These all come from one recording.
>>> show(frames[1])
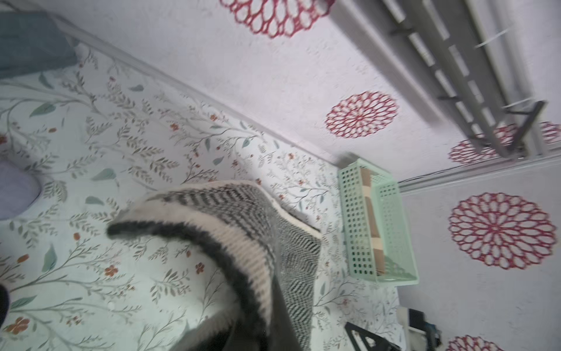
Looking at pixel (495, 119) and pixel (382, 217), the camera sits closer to pixel (495, 119).
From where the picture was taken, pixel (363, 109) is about 469 mm away.
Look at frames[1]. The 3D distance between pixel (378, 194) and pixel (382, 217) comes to 79 mm.
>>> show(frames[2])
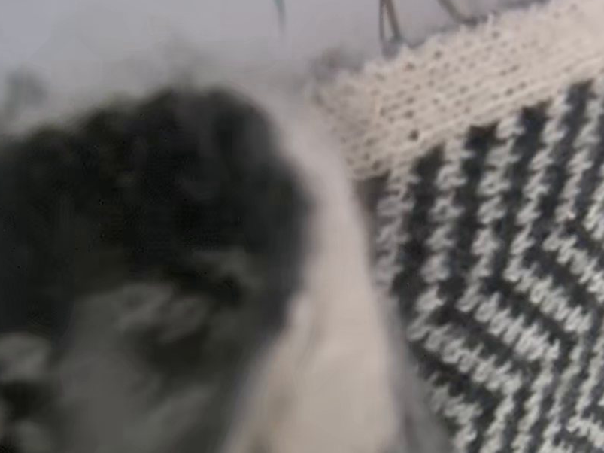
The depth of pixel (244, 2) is 81 mm.
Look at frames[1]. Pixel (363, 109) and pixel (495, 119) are 244 mm apart.
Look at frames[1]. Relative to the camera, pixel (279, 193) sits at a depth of 489 mm.
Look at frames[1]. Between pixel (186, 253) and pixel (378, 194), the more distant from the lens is pixel (378, 194).
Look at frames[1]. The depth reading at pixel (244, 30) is 330 mm.
